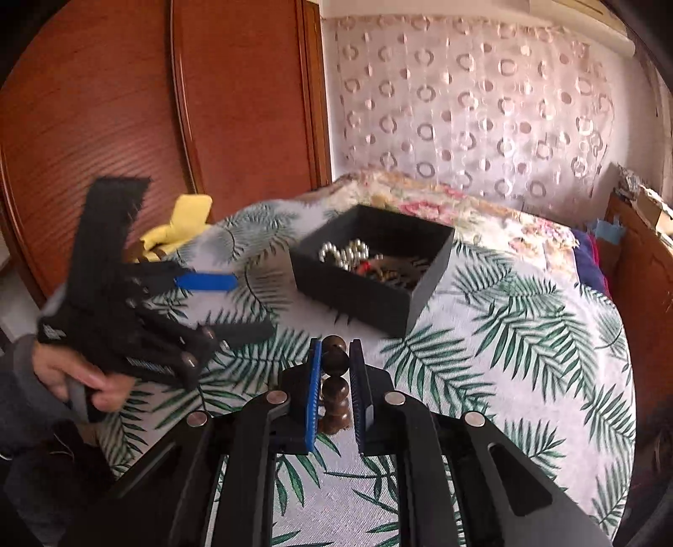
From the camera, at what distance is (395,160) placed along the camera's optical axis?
1.969m

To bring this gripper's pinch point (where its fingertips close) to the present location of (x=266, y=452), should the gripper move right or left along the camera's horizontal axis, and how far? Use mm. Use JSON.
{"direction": "left", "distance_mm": 19}

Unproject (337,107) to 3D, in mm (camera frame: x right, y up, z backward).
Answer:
(24, 1563, -1921)

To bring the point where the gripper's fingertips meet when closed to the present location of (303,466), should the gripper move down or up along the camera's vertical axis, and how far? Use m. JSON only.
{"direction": "down", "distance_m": 0.086}

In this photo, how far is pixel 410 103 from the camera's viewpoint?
1597 millimetres

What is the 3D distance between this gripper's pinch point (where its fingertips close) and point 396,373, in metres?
0.089

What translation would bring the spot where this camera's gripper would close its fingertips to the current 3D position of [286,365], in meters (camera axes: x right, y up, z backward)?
(-0.043, -0.033, -0.080)

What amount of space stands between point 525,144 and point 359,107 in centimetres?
138.2

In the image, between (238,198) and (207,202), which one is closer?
(207,202)

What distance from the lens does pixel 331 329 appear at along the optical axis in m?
0.237

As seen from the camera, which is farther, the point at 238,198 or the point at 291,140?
the point at 291,140

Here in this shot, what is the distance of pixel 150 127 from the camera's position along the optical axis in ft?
1.922

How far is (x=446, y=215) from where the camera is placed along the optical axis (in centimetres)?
104.8

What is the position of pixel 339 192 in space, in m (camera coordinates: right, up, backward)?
(0.020, 0.431, -1.172)

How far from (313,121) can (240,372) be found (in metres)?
1.376

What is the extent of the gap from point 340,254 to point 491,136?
1.902m

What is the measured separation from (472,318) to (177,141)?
1009 mm

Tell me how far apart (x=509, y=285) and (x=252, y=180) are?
1.083 metres

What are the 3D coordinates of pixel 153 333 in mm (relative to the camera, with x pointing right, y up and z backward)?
(-107, -29, -123)

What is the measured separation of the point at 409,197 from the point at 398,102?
43.12 inches

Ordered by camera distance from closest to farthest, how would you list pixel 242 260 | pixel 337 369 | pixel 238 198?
1. pixel 337 369
2. pixel 242 260
3. pixel 238 198

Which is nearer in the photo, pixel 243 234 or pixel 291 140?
pixel 243 234

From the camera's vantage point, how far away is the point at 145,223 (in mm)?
717

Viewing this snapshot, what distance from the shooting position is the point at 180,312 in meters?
0.267

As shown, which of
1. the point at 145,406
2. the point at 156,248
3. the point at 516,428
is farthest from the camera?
the point at 156,248

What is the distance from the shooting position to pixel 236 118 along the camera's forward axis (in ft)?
2.763

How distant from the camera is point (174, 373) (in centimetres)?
11.0
